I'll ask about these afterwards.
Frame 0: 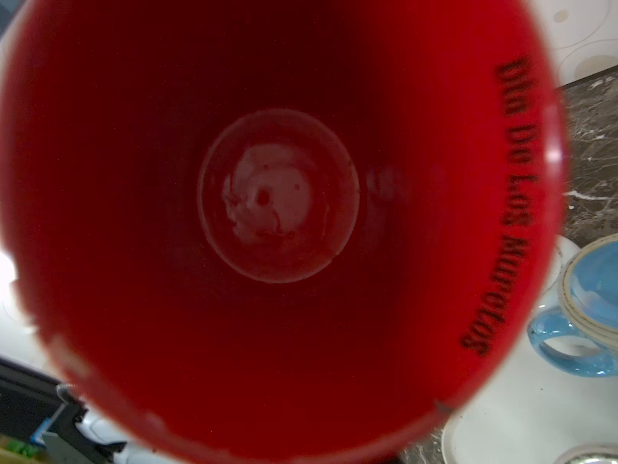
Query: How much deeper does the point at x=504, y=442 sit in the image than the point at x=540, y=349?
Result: 4.8 cm
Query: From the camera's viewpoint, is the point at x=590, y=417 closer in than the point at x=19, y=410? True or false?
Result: True
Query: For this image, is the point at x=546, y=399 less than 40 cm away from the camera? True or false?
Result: True
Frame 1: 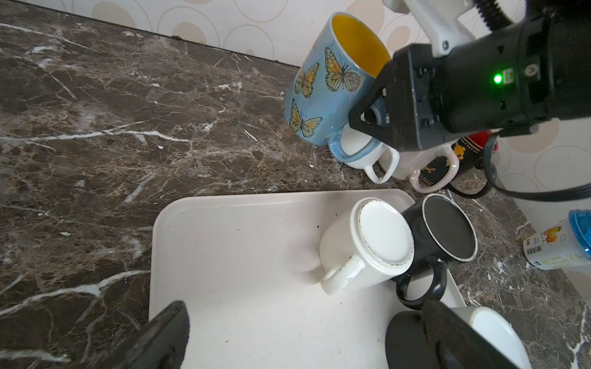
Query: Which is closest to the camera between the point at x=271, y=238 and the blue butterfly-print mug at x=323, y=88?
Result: The blue butterfly-print mug at x=323, y=88
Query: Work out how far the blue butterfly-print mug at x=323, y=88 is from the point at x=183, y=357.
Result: 22.0 cm
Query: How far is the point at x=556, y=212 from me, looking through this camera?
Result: 53.3 cm
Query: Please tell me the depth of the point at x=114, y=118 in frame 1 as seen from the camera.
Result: 30.0 cm
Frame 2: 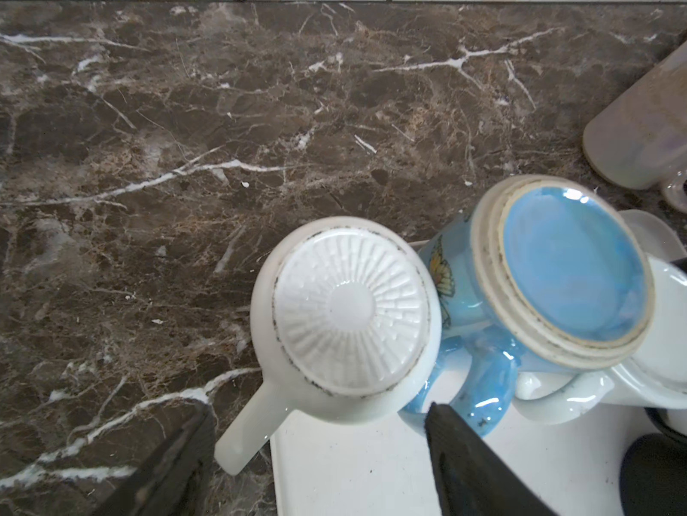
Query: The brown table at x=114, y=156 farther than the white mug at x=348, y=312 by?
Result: 9.7 cm
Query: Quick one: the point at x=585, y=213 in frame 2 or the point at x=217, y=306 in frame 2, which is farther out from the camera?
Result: The point at x=217, y=306 in frame 2
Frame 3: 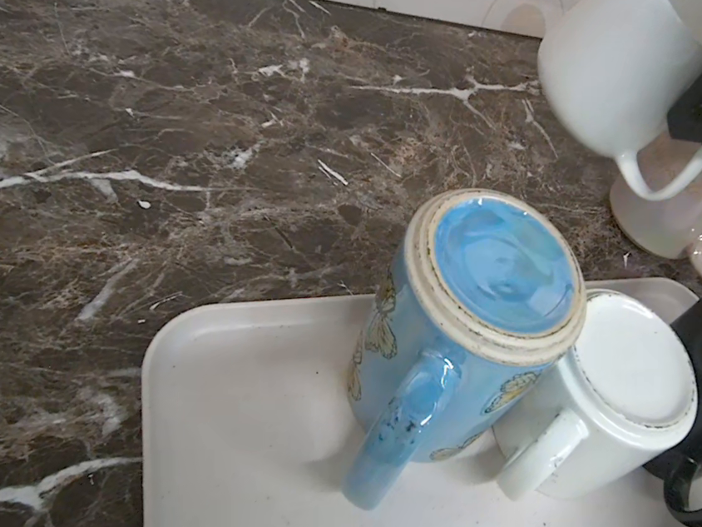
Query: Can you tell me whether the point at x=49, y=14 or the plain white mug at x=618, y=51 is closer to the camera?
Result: The plain white mug at x=618, y=51
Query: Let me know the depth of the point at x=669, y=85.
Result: 28.7 cm
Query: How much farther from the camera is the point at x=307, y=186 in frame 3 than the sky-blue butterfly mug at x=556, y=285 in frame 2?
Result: 26.2 cm
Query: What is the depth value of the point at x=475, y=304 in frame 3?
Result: 20.9 cm
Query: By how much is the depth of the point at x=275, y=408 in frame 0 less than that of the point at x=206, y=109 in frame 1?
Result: 29.3 cm
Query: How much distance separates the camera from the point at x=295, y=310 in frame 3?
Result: 31.8 cm
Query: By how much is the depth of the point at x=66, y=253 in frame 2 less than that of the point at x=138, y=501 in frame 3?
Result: 6.3 cm
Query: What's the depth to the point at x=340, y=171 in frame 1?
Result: 39.0 cm
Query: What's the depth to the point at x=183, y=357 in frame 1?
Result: 9.3 cm
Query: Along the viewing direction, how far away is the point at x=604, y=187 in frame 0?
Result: 32.2 cm
